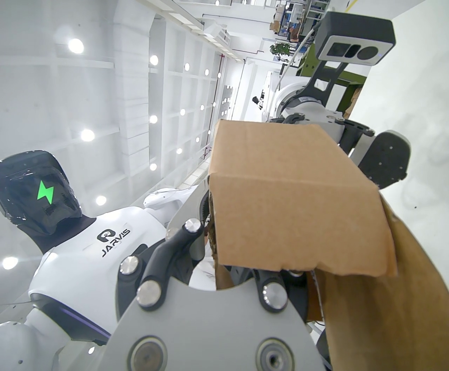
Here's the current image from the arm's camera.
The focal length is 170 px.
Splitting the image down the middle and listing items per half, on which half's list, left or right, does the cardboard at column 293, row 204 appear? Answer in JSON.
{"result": "right"}
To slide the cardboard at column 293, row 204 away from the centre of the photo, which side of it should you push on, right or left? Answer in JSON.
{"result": "left"}
